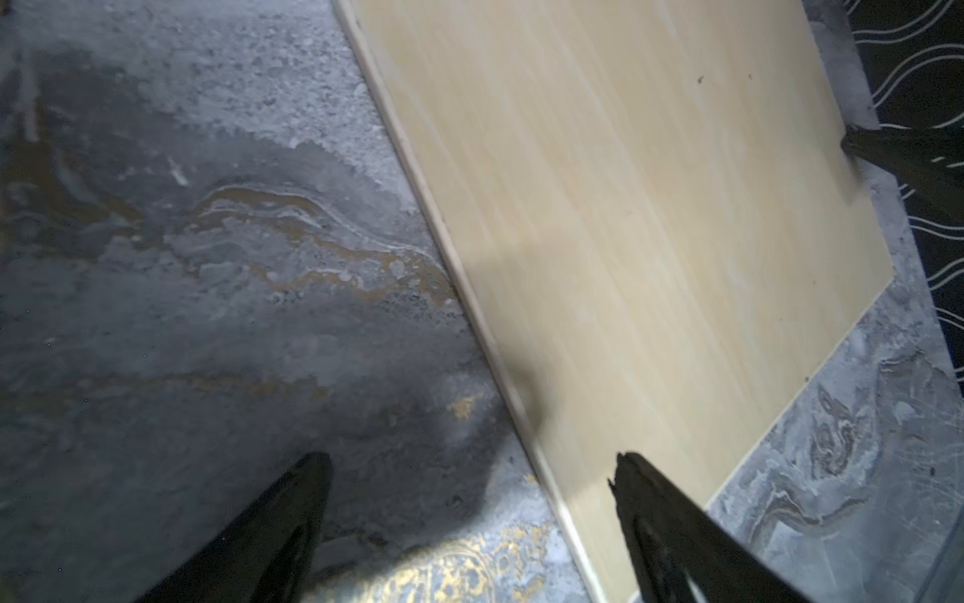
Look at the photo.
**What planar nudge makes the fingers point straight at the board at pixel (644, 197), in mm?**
right 79 millimetres / up 51 millimetres

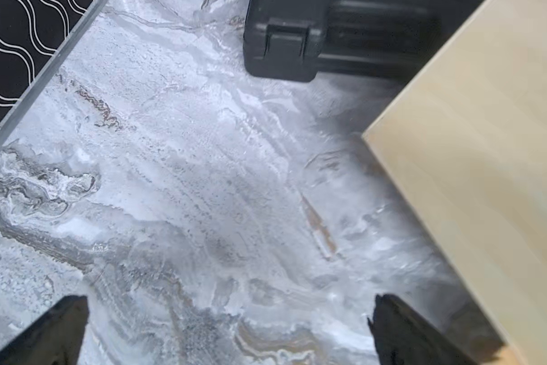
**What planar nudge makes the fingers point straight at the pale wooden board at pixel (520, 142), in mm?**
right 132 millimetres / up 26 millimetres

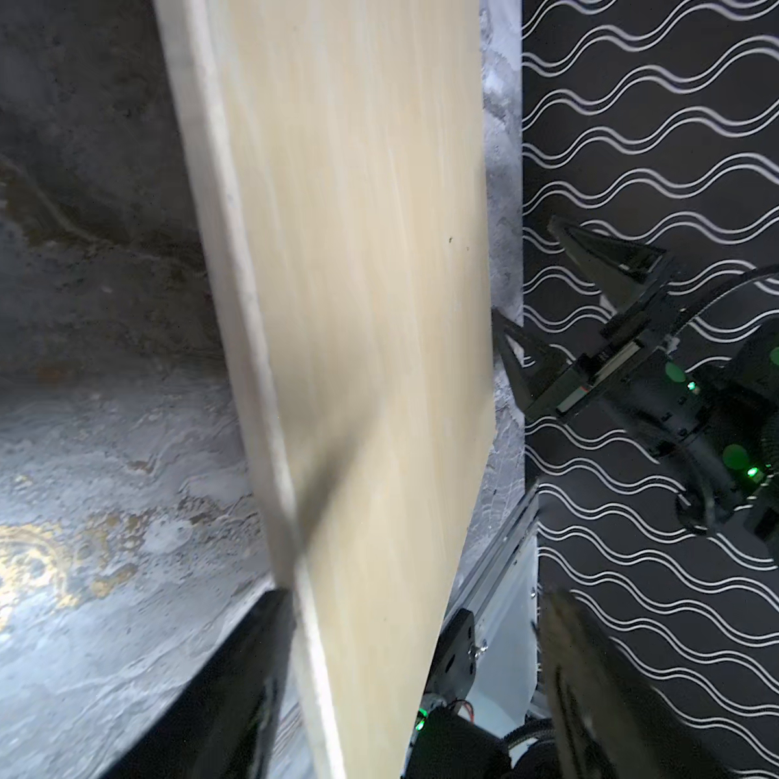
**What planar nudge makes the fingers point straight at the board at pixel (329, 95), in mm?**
left 24 millimetres / up 96 millimetres

